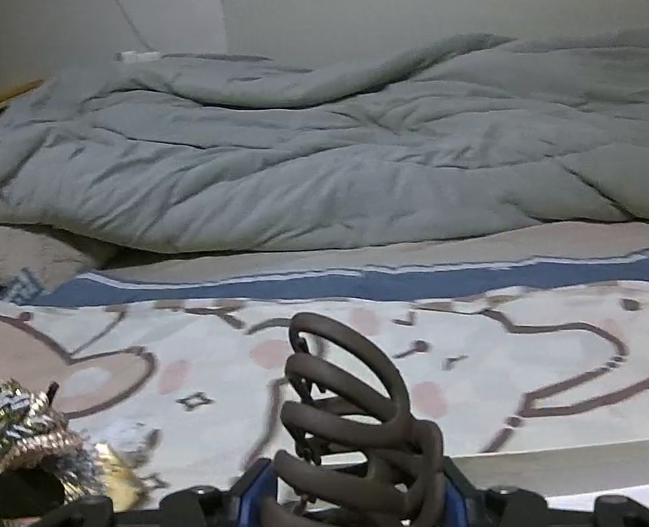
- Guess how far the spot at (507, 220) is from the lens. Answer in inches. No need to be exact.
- 28 inches
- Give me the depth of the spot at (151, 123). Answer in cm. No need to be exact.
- 88 centimetres
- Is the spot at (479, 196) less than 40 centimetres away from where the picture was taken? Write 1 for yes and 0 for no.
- 0
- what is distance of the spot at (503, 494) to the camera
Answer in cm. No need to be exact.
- 9 centimetres
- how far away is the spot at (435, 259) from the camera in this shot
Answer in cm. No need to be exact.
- 67 centimetres
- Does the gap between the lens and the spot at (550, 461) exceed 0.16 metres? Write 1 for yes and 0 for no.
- 1
